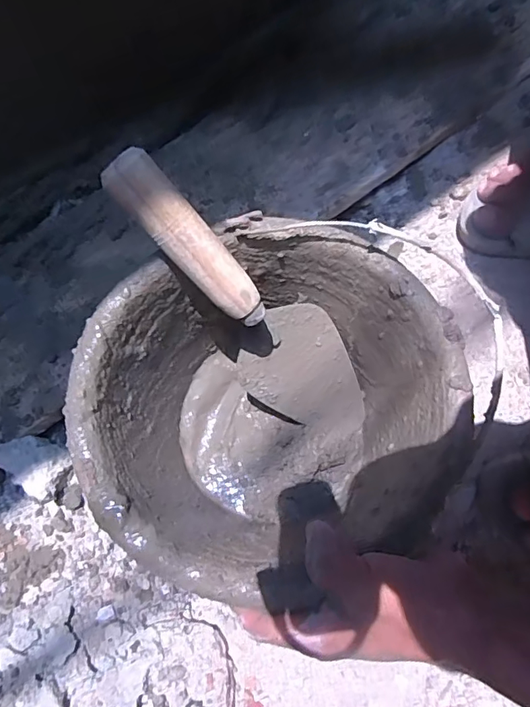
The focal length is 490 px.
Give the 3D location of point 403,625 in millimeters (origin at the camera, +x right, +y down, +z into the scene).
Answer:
(70, 136, 239)

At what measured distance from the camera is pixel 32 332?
19.67 inches

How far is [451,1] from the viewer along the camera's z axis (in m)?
0.558

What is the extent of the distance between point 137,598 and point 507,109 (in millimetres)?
629

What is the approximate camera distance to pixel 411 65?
0.544 meters

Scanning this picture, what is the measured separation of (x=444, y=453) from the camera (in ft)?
1.011

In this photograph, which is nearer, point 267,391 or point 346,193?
point 267,391

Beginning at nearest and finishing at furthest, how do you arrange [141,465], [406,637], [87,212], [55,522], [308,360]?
[406,637] → [141,465] → [308,360] → [55,522] → [87,212]

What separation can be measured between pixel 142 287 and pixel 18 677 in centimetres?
36.2

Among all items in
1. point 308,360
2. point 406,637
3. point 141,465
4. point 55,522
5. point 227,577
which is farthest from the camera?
point 55,522

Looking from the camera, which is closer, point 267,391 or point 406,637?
point 406,637

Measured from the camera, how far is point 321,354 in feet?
1.371

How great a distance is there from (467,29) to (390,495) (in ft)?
1.704

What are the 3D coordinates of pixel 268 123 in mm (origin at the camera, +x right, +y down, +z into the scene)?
(6, -247, 542)

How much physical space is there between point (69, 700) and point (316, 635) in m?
0.292

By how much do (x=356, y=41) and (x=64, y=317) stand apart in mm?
435

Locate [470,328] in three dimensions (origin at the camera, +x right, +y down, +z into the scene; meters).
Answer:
(0.203, -0.024, 0.475)

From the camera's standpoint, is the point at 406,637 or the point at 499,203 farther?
the point at 499,203

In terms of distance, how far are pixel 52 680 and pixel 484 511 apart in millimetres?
404

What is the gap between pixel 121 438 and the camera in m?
0.339

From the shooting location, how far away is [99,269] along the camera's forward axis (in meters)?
0.513

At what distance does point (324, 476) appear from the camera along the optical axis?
417 mm

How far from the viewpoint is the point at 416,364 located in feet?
1.156
